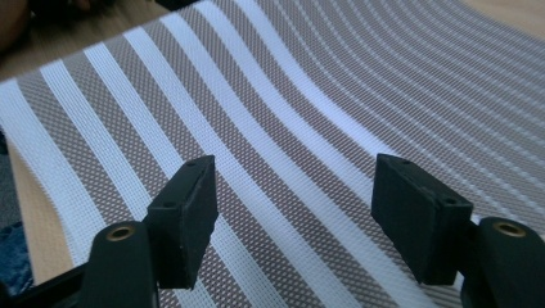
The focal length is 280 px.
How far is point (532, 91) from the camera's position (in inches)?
6.68

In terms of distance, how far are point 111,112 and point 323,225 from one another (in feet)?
0.418

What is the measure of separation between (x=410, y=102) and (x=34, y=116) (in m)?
0.211

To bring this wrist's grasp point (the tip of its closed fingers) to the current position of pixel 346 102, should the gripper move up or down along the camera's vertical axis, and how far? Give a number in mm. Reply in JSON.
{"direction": "up", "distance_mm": 38}

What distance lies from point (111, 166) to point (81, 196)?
2.0 centimetres

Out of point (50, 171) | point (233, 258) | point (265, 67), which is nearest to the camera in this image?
point (233, 258)

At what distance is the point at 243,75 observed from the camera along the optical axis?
0.177 meters

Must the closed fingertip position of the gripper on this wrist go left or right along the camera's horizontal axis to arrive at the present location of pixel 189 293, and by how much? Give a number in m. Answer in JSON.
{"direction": "left", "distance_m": 0.043}

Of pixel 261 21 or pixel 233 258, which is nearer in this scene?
pixel 233 258

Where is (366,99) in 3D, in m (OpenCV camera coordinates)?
(0.058, -0.033, 0.169)

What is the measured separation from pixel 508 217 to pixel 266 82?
0.143 m

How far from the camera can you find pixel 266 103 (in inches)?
6.63

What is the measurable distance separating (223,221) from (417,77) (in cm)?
15.0

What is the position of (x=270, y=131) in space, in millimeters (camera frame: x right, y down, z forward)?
(-1, -12, 158)

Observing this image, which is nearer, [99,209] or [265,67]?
[99,209]

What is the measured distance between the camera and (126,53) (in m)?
0.164

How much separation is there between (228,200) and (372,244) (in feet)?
0.226

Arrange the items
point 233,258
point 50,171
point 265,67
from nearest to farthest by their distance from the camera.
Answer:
point 233,258 → point 50,171 → point 265,67

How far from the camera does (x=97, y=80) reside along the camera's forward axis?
15.7 cm

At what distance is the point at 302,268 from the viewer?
11.9 cm

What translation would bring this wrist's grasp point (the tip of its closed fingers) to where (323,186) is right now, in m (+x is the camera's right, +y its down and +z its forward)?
(0.017, 0.010, 0.027)

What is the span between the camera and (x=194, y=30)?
174mm

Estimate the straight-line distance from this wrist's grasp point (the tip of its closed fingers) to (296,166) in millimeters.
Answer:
34

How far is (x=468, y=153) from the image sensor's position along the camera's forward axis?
147 mm

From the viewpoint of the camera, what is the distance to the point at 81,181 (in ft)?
0.462

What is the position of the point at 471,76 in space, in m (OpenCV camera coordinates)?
(0.128, -0.050, 0.179)

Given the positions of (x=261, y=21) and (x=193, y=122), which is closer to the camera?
(x=193, y=122)
